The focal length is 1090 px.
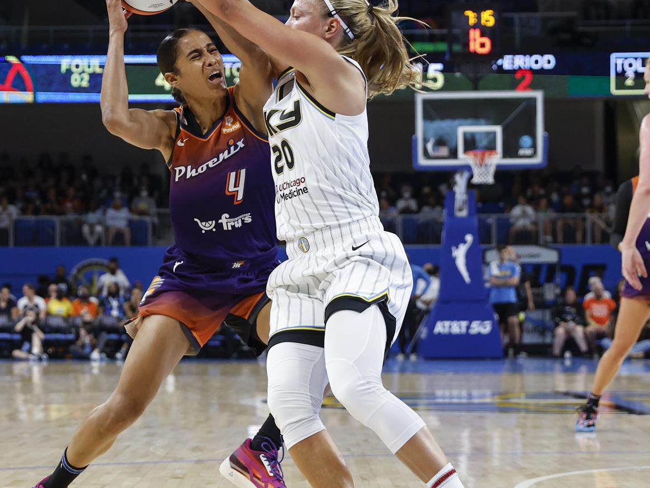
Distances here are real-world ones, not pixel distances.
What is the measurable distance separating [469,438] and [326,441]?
12.0 ft

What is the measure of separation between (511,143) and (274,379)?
13655 mm

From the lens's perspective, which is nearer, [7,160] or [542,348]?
[542,348]

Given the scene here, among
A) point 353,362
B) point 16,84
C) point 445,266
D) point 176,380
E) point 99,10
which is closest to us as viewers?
point 353,362

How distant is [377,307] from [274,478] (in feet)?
3.11

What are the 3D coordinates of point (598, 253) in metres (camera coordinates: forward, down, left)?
(19.47, 0.17, -4.82)

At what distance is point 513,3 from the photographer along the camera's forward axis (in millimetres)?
24204

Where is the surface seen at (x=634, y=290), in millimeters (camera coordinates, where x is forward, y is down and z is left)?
(6835, 291, -1917)

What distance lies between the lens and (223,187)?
415 centimetres

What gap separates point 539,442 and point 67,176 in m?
19.2

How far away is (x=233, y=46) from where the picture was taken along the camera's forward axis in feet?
12.0

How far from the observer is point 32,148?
26182 mm

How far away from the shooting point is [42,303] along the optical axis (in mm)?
17551

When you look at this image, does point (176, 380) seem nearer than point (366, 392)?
No

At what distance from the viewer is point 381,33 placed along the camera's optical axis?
11.8 feet

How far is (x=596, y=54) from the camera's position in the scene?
19777 mm

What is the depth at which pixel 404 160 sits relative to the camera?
2580cm

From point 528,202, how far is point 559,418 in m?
14.4

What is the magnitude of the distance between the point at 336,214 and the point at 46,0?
21.9 meters

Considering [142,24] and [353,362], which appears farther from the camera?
[142,24]

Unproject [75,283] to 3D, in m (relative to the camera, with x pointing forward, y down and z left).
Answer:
(19.46, 0.71, 4.49)

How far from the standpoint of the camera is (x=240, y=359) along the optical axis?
54.9 ft

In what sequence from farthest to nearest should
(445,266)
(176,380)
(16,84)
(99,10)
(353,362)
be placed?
(99,10), (16,84), (445,266), (176,380), (353,362)
